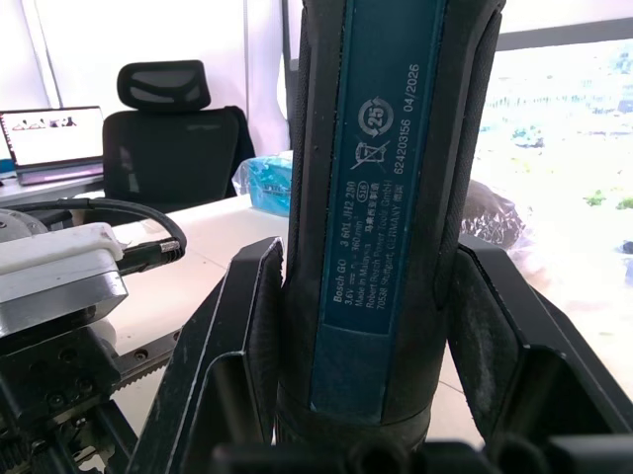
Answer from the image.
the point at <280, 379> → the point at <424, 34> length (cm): 7.3
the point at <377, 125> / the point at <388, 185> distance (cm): 1.0
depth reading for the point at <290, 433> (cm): 8.8
